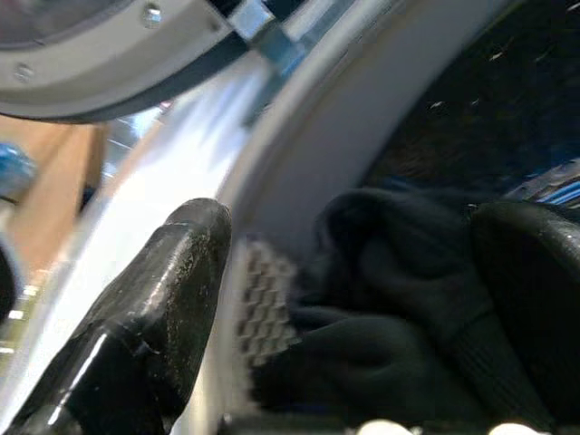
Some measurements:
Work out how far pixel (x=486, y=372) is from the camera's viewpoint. ~3.4 inches
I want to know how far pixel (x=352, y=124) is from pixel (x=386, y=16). ~2.0 inches
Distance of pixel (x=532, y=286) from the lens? ~3.0 inches
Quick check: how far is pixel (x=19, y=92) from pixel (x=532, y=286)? ~9.2 inches
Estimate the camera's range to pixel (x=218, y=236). ~3.1 inches
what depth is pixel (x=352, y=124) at ~7.4 inches
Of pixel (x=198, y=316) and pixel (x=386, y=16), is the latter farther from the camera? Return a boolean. true
